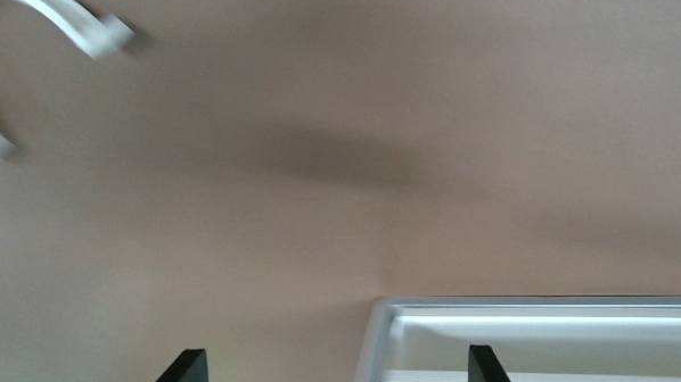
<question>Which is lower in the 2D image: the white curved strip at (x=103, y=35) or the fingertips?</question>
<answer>the fingertips</answer>
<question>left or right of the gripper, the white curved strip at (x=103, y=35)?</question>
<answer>left</answer>
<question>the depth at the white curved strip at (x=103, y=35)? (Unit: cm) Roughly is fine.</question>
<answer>approx. 30 centimeters</answer>
